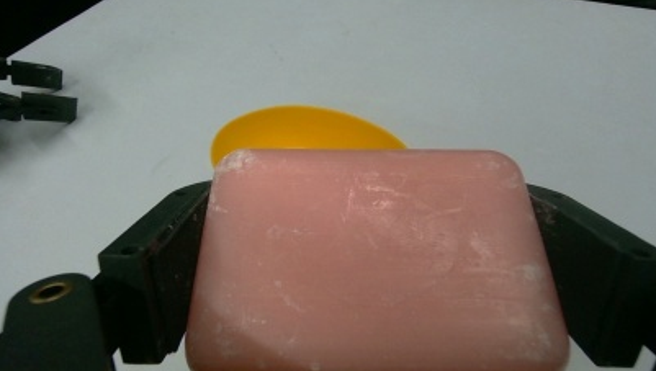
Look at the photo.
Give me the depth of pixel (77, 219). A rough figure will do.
27 cm.
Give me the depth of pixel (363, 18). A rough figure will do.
36 cm.
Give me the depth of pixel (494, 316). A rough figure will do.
7 cm.
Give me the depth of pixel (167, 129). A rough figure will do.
31 cm.
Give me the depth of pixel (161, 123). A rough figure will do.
32 cm.
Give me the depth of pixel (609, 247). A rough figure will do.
7 cm.
